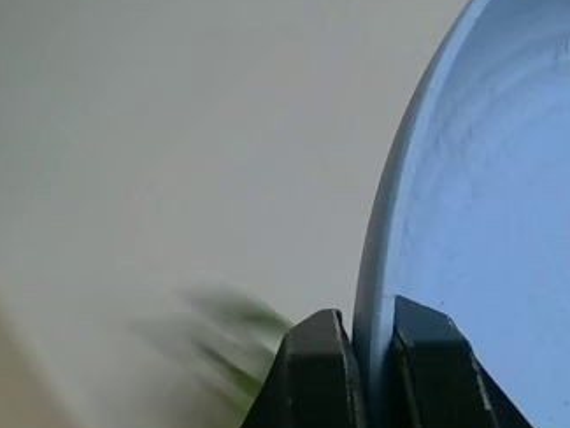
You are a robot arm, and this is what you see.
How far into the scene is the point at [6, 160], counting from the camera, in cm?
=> 88 centimetres
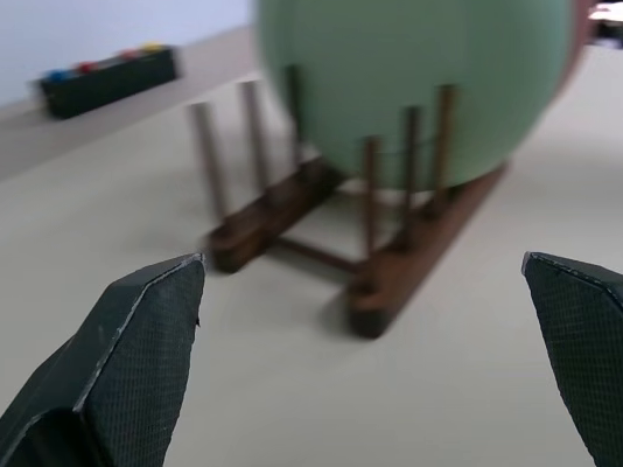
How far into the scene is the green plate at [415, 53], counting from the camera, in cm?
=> 23 centimetres
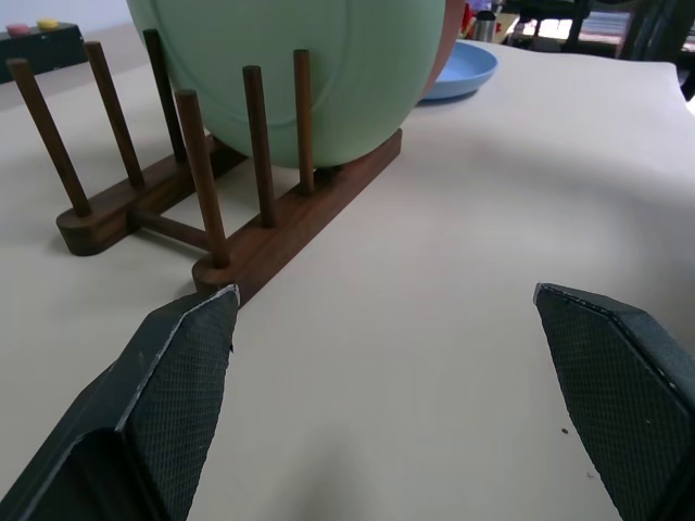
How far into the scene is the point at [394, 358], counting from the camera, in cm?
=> 18 centimetres
